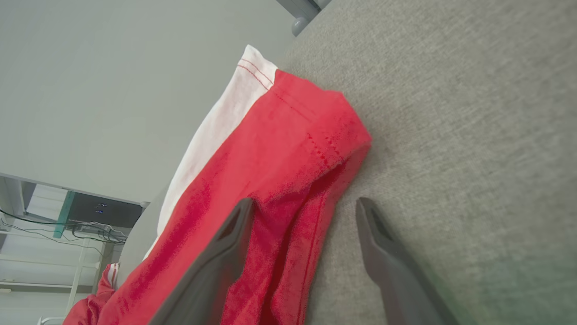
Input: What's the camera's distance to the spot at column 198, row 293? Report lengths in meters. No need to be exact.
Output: 0.06 m
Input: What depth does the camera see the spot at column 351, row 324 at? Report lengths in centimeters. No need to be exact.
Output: 8 cm
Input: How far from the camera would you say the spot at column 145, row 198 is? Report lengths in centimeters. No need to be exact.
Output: 103 cm
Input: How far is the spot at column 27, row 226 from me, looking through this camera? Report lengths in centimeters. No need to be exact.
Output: 146 cm
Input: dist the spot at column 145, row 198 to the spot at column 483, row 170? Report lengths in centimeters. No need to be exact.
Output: 116 cm
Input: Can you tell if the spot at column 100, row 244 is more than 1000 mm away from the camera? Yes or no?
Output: Yes
